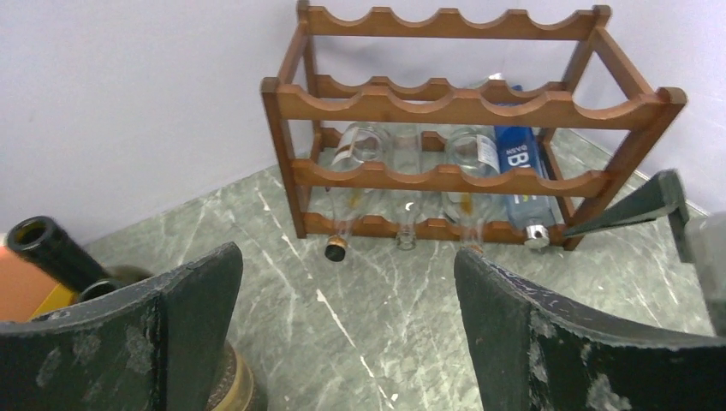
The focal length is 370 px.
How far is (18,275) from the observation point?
1.024 feet

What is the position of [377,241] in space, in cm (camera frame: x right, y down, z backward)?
(2.4, 5.2, -58.0)

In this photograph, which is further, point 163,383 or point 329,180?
point 329,180

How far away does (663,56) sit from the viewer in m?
0.606

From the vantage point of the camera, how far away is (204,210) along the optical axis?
0.628 m

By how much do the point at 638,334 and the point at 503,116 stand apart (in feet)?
1.212

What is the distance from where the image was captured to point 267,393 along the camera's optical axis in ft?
1.451

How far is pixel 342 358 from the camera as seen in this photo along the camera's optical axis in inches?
18.43

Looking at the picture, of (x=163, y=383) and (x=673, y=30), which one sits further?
(x=673, y=30)

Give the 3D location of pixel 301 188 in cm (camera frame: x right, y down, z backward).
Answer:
(-8.6, -2.7, -53.2)

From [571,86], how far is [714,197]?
335 mm

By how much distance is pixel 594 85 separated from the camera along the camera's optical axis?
2.363 ft

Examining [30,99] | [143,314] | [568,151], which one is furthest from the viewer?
[568,151]

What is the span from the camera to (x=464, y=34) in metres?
0.533

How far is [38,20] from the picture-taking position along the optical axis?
40.3 cm

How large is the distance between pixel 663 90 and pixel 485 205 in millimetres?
275

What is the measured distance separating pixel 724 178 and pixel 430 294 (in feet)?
1.771

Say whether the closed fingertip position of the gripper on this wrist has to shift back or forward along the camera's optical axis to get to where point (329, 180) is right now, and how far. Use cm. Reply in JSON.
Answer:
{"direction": "forward", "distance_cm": 33.9}

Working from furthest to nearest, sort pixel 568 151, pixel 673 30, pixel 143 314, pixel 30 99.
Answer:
1. pixel 568 151
2. pixel 673 30
3. pixel 30 99
4. pixel 143 314

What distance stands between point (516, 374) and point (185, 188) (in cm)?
64.1

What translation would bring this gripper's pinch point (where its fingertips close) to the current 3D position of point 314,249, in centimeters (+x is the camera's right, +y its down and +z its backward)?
(-6.7, 4.7, -42.4)

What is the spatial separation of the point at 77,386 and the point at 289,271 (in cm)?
49.2

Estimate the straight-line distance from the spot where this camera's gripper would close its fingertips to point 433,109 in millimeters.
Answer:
290

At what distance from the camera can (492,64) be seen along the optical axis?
86.8 cm

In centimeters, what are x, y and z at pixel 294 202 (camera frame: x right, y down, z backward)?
(-9.4, -0.8, -52.1)

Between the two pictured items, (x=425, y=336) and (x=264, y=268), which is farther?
(x=264, y=268)

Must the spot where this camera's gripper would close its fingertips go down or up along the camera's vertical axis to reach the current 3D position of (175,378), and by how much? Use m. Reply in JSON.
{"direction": "down", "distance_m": 0.027}
